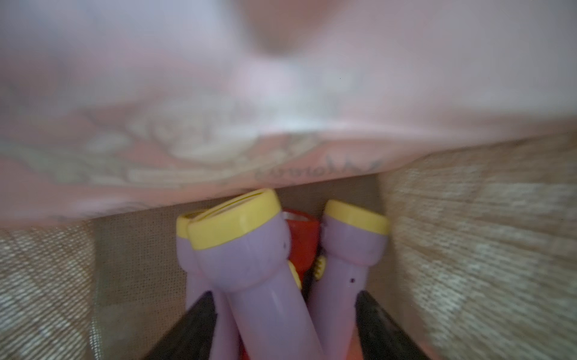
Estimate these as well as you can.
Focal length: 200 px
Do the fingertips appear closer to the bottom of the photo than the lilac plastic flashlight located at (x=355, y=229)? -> Yes
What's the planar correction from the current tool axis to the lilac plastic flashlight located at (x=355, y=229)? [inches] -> Right 1.8 inches, up 0.1 inches
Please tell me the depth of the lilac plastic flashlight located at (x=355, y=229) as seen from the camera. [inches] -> 5.2 inches
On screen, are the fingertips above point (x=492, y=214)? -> No
